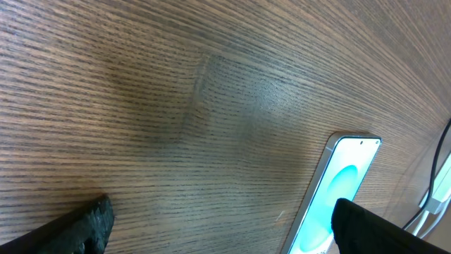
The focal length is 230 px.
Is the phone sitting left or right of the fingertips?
Easy: right.
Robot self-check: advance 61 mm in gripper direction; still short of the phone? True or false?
True
